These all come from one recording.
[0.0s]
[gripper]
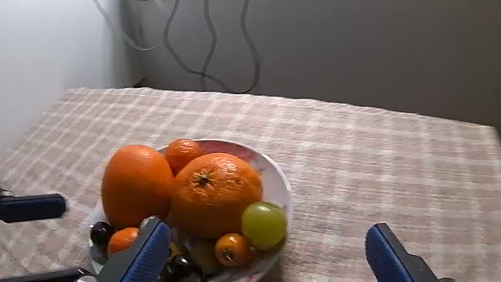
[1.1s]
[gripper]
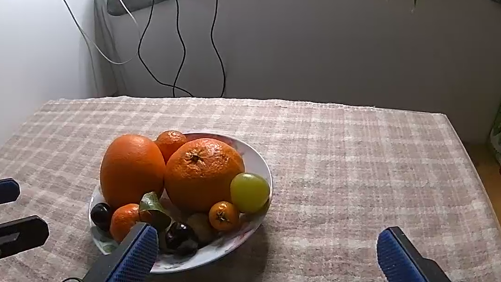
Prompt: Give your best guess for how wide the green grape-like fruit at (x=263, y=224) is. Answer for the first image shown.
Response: About 31 millimetres, judging by the image.

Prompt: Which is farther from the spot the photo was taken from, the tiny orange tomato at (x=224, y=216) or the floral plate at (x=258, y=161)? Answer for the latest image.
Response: The floral plate is the farther one.

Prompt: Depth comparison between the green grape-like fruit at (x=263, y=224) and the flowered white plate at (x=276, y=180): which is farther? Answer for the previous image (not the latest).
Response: That would be the flowered white plate.

